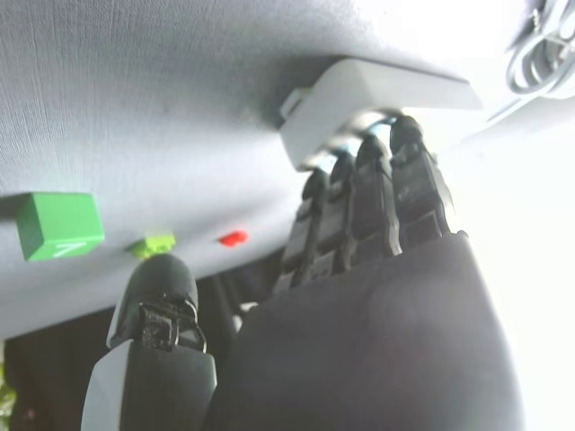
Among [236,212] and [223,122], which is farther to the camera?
[236,212]

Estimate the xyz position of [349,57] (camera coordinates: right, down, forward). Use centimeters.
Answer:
(2.2, -9.3, 16.0)

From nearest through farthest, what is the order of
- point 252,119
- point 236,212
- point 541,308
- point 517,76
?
point 252,119
point 517,76
point 236,212
point 541,308

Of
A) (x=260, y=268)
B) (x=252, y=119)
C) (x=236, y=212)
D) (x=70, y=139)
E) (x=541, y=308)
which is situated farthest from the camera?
(x=260, y=268)

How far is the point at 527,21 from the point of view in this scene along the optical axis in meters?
0.195

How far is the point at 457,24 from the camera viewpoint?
17.0 cm

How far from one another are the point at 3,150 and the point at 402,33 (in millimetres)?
196

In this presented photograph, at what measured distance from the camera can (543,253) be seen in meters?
0.511

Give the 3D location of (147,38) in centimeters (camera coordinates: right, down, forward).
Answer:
(-5.6, -6.7, 10.2)

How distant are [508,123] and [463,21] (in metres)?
0.315

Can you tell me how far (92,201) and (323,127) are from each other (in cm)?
14.4

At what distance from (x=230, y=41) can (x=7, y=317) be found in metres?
0.465

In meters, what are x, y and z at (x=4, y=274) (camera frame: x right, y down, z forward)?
(-0.249, 0.037, 0.235)

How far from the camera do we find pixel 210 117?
6.26 inches

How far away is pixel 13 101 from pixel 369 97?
0.145 meters

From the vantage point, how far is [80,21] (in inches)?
3.42

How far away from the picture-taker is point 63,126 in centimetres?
12.0

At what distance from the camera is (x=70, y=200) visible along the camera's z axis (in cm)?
16.5

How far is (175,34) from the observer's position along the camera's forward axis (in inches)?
4.15

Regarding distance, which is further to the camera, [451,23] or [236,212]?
[236,212]

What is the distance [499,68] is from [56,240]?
0.342m

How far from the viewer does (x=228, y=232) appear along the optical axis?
424mm

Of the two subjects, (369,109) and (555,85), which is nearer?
(369,109)
